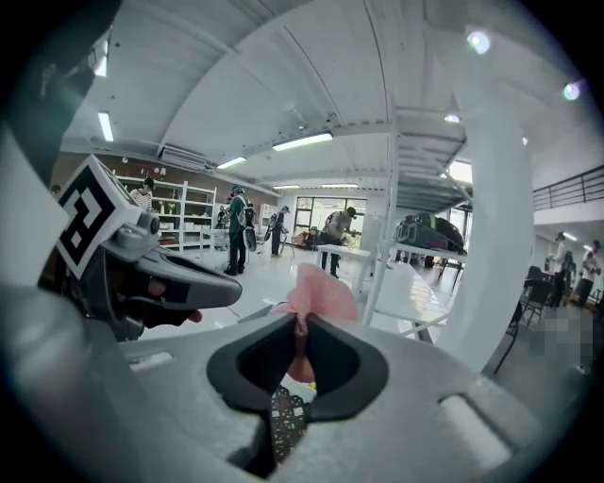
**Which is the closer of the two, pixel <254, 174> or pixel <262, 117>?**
Pixel <262, 117>.

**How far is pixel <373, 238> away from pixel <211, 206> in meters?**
Approximately 5.44 m.

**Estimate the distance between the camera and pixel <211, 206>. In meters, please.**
Approximately 4.00 m.

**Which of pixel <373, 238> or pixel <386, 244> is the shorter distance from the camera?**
Pixel <386, 244>.

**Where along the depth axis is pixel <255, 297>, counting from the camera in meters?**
Approximately 1.93 m.

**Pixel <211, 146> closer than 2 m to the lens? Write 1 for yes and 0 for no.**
0

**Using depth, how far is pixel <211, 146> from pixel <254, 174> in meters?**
Approximately 2.12 m.

